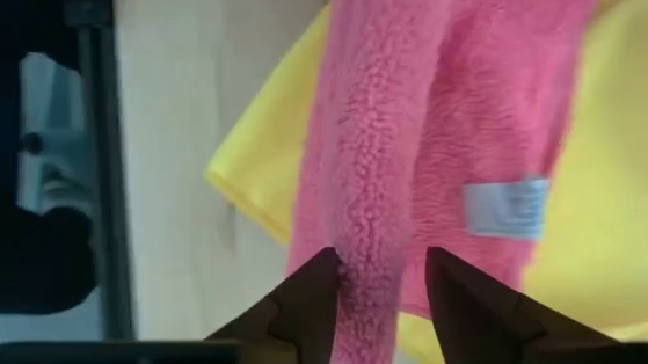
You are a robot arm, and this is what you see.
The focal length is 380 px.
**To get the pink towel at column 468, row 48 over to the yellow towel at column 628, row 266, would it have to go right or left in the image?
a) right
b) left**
a

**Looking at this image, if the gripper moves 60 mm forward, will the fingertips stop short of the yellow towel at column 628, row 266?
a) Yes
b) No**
b

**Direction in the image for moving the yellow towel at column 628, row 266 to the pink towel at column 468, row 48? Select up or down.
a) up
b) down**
a

